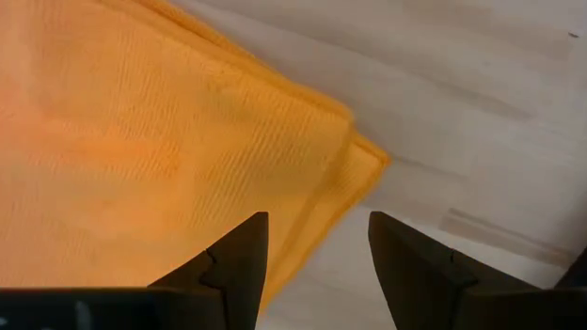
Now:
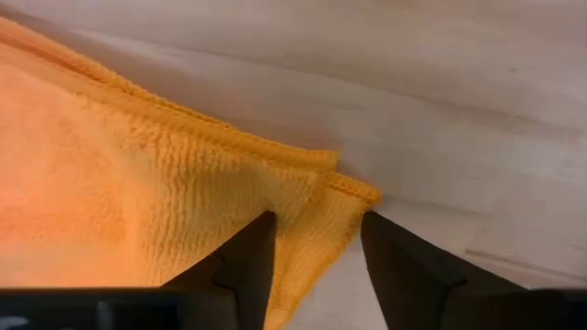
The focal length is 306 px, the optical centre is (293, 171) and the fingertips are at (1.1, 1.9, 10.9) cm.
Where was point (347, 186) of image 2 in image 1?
[366, 146]
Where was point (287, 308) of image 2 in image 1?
[299, 254]
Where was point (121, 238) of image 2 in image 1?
[181, 179]
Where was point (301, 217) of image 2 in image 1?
[327, 171]
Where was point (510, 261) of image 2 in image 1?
[487, 224]
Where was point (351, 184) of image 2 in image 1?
[369, 145]
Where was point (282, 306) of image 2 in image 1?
[296, 250]
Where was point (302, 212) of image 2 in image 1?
[328, 167]
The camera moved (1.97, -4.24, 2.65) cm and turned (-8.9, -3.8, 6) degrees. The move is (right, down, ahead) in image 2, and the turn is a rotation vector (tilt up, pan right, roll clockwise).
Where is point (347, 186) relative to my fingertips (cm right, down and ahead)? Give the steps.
Match in image 1: (366, 146)
Lens distortion: small
With the camera's turn undone = (366, 146) rotated by (8.9, 3.8, -6) degrees = (384, 87)
Parallax in y = 87 - 186 = -99 px
Pixels from centre = 87 - 171 = -84 px
Depth = (focal length * move down - pixels from centre * move ahead) / parallax = (306 * (-4.24) - (-84) * 2.65) / (-99) = (-1297.44 - (-222.6)) / (-99) = -1074.84 / (-99) = 10.9 cm
Right of the camera = (x - centre x) * depth / focal length = (347 - 293) * 10.9 / 306 = 1.9 cm
Down from the camera = (y - centre y) * depth / focal length = (186 - 171) * 10.9 / 306 = 0.5 cm
From the fingertips = (right, down, depth) - fingertips = (1.9, 0.5, 10.9) - (1.1, 1.9, 10.9) = (0.8, -1.4, 0.0) cm
Between the fingers? maybe
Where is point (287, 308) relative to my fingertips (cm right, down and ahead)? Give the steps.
Match in image 1: (299, 254)
Lens distortion: small
With the camera's turn undone = (299, 254) rotated by (8.9, 3.8, -6) degrees = (325, 203)
Parallax in y = 203 - 308 = -105 px
Pixels from centre = 203 - 171 = 32 px
Depth = (focal length * move down - pixels from centre * move ahead) / parallax = (306 * (-4.24) - 32 * 2.65) / (-105) = (-1297.44 - 84.8) / (-105) = -1382.24 / (-105) = 13.2 cm
Right of the camera = (x - centre x) * depth / focal length = (287 - 293) * 13.2 / 306 = -0.3 cm
Down from the camera = (y - centre y) * depth / focal length = (308 - 171) * 13.2 / 306 = 5.9 cm
From the fingertips = (right, down, depth) - fingertips = (-0.3, 5.9, 13.2) - (1.1, 1.9, 10.9) = (-1.4, 4.0, 2.3) cm
Between the fingers? no
